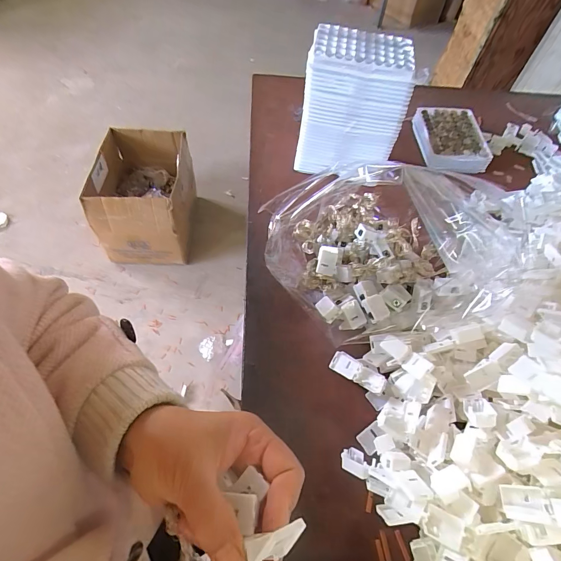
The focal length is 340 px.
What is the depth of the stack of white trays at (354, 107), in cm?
47.4
